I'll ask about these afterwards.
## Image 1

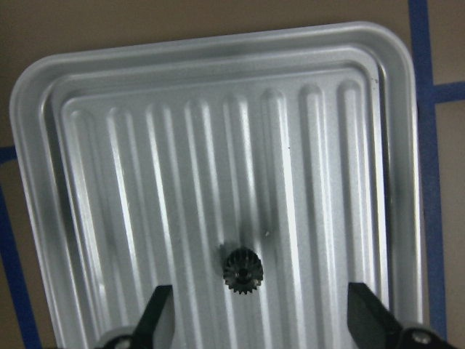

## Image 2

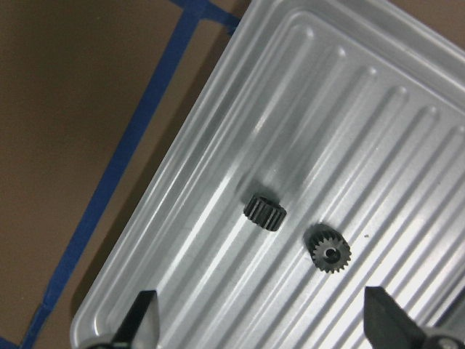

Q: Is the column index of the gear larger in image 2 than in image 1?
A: yes
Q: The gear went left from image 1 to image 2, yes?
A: no
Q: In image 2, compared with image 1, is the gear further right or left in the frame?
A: right
